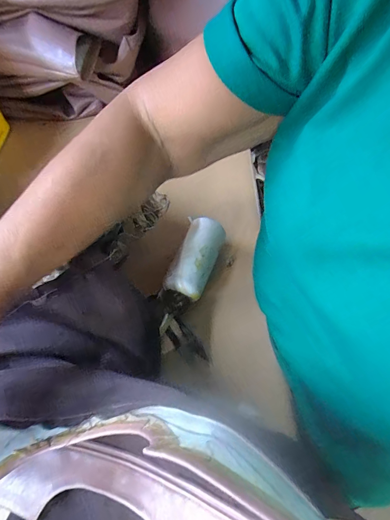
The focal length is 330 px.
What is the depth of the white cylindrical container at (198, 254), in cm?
38.6
